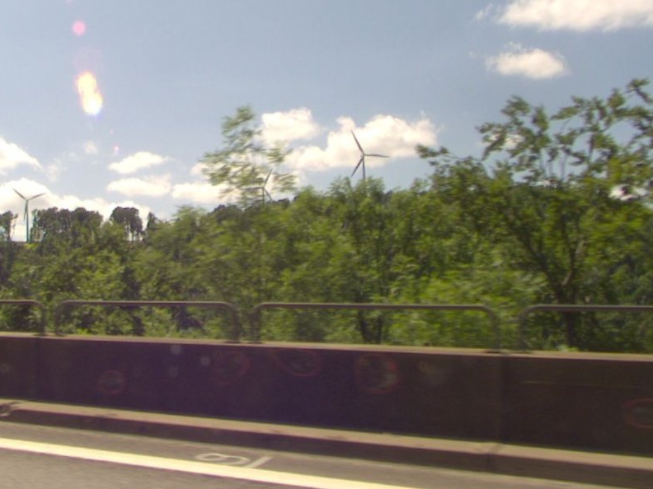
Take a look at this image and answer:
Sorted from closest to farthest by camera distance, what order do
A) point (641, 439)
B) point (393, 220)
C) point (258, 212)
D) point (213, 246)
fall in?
point (641, 439) → point (258, 212) → point (213, 246) → point (393, 220)

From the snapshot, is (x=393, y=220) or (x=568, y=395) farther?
(x=393, y=220)

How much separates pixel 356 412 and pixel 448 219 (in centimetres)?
1450

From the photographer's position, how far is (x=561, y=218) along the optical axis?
54.5 ft

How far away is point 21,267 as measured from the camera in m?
16.7

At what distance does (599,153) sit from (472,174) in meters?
2.27

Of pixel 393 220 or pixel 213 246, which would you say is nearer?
pixel 213 246

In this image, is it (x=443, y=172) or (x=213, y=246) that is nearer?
(x=213, y=246)

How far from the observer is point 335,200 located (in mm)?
23349

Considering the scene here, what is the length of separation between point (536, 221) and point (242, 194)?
7528 millimetres

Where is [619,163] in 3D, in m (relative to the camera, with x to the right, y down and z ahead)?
(5.22, -1.41, 16.49)

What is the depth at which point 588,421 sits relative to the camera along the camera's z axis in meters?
7.02

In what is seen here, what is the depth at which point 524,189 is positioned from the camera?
18.0 m

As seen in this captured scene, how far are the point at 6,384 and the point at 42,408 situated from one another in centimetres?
101

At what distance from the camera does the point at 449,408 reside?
7347 millimetres

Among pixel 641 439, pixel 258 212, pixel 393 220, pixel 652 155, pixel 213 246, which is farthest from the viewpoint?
pixel 393 220

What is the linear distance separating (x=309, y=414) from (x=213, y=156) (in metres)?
6.71

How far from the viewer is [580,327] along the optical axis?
21.0 m

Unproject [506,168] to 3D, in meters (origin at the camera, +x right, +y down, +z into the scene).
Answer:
(3.82, -1.60, 19.24)

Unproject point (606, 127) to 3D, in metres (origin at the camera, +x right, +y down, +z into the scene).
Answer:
(5.66, -2.34, 18.74)

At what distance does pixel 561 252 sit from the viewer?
17.9 metres

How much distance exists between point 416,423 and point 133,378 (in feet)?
9.74

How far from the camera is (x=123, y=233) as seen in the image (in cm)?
2290
